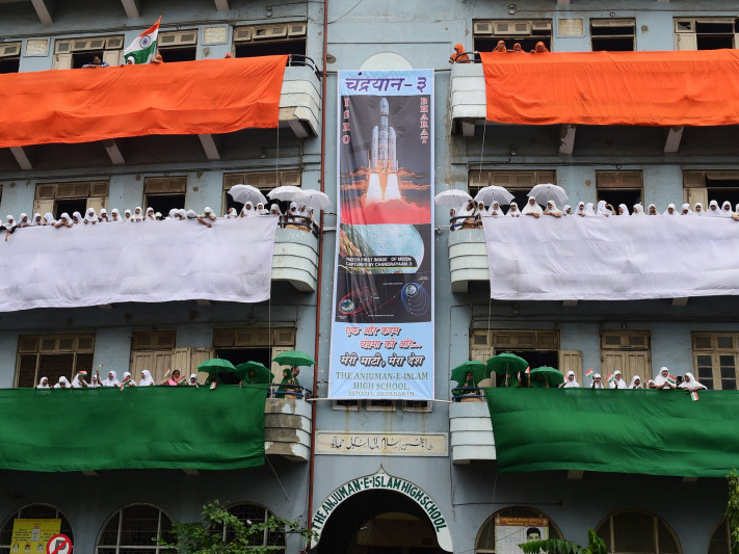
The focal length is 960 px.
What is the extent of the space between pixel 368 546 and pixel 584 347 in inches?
402

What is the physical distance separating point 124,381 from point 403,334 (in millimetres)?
6093

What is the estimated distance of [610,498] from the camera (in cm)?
1988

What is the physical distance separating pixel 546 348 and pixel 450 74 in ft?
22.7

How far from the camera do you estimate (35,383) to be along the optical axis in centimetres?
2255

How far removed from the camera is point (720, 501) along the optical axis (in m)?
19.8

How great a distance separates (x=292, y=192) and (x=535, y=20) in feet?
26.0

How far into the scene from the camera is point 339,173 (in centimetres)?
2241

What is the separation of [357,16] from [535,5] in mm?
4447

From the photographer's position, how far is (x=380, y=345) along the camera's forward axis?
21.0 meters

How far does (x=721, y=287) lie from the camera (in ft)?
66.2

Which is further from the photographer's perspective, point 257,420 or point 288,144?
point 288,144

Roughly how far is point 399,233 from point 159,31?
875 cm

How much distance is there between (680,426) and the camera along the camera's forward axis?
18.7 metres

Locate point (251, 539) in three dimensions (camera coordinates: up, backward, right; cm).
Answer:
(-560, -2046, -252)

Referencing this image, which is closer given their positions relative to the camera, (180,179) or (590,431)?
(590,431)

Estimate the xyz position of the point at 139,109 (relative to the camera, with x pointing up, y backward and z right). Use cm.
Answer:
(395, -2266, -542)

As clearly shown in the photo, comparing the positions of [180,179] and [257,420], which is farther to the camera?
[180,179]

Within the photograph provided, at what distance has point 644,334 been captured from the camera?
2128 cm

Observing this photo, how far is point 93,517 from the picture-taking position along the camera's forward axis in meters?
21.1

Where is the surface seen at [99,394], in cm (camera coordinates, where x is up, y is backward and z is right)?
(-248, -2030, -571)
